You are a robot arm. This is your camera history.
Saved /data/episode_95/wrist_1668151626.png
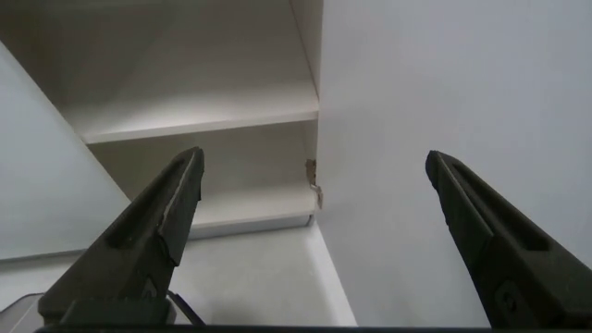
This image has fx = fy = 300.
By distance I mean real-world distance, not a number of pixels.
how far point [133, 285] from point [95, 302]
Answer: 0.9 cm
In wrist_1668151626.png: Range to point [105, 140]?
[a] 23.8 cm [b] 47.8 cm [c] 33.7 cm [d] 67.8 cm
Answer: [b]
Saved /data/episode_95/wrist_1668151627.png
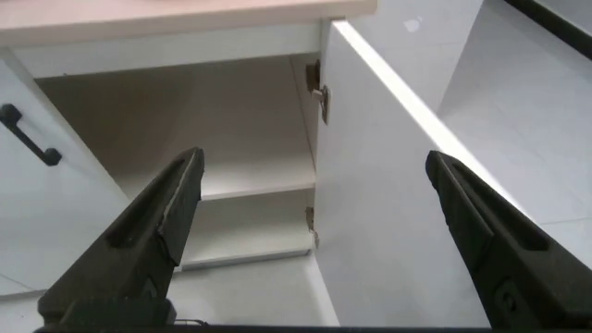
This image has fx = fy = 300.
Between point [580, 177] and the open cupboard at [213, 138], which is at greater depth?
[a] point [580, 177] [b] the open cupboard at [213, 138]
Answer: [a]
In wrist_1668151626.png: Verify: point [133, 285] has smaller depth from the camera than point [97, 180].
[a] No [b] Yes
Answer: [b]
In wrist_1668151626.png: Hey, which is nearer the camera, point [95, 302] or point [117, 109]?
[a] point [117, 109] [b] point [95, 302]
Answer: [b]
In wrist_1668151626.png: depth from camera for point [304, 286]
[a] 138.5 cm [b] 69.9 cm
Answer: [b]
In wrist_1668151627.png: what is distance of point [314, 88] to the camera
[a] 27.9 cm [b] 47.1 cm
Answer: [b]
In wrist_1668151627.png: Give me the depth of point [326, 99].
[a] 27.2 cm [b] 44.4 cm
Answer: [b]
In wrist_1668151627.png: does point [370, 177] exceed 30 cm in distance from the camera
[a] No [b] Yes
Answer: [b]
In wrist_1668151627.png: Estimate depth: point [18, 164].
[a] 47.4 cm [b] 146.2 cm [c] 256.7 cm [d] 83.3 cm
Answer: [a]
